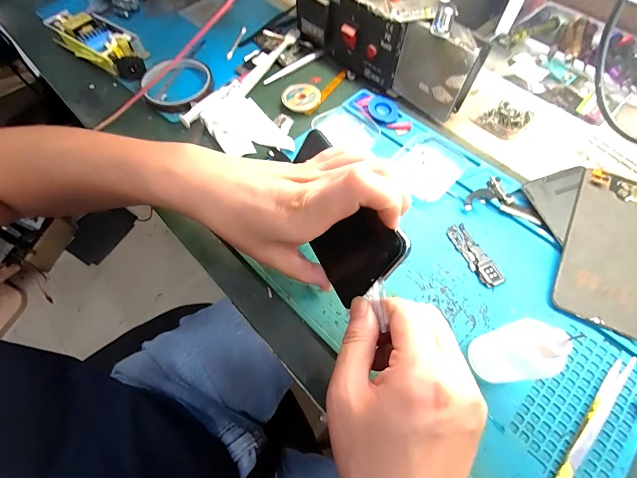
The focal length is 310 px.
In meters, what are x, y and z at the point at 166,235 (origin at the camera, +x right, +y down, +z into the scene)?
(-0.559, -0.013, 1.147)

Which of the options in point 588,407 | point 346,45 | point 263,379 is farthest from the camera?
point 263,379

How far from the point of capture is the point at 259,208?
0.646ft

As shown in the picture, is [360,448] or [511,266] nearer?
[360,448]

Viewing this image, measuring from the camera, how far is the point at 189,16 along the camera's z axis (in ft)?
1.480

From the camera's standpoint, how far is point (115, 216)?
113.2 cm

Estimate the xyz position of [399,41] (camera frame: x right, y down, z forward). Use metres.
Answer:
(0.084, -0.205, 0.323)

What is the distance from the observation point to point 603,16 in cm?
42.4

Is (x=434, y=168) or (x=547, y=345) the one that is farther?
(x=434, y=168)

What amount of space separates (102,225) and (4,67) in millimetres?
530

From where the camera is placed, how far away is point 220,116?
1.183ft

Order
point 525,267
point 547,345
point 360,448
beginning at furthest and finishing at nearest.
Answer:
point 525,267 > point 547,345 > point 360,448

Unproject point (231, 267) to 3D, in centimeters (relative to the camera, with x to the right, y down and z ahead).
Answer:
(-7.8, 2.5, 28.1)

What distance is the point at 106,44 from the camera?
400mm

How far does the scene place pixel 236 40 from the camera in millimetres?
426

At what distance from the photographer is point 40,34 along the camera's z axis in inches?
16.38

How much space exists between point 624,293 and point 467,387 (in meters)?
0.199

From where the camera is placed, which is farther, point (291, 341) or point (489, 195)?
point (489, 195)

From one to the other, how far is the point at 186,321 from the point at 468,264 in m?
0.413

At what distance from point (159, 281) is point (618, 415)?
45.34 inches

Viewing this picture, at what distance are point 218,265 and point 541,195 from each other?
31.3cm

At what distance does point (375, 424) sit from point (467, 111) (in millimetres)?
364

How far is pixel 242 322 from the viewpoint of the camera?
448 millimetres
